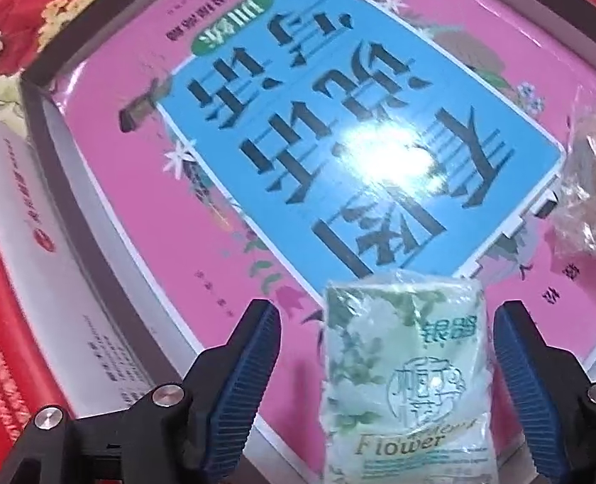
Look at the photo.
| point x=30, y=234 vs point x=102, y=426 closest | point x=102, y=426 |
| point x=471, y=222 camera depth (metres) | 0.155 |
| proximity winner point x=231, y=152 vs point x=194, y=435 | point x=194, y=435 |
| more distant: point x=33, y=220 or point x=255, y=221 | point x=255, y=221 |
